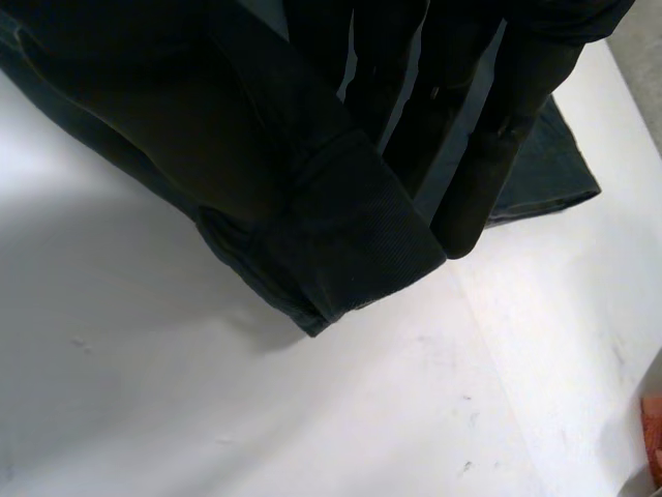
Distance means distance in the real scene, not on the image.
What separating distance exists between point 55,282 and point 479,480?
224 millimetres

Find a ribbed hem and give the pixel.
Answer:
(362, 238)

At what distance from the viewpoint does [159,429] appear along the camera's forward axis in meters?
0.144

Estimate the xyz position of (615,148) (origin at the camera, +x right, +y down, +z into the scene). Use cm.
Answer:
(34.6, -11.6, 48.4)

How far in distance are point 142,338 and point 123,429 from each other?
31mm

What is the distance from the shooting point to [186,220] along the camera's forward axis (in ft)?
0.565

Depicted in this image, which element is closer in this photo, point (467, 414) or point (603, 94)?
point (467, 414)

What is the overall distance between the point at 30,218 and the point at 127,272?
3.7cm

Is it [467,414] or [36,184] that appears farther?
[467,414]

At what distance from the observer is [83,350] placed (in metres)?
0.139

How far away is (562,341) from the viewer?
0.299 m

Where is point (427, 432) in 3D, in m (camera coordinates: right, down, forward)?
(0.051, 0.096, 0.208)

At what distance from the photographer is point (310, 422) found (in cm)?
17.6

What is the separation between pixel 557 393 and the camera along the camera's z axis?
0.910ft

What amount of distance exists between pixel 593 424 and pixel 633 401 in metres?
0.071

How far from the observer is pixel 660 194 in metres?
0.534

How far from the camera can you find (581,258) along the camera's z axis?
0.352 meters
